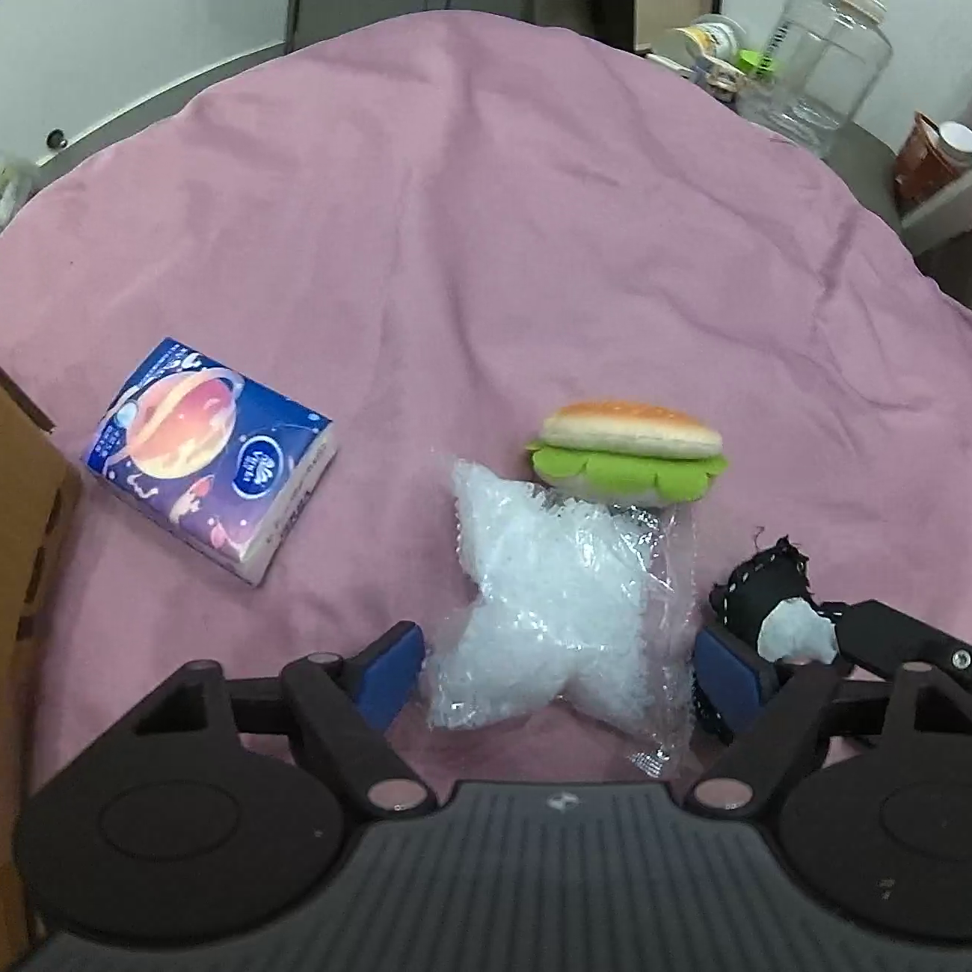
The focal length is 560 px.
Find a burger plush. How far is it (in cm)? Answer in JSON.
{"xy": [631, 454], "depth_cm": 16.7}
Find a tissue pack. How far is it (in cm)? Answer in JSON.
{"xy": [215, 457], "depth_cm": 13.6}
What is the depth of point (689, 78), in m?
0.460
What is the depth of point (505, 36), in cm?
30.5
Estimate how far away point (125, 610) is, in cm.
12.8
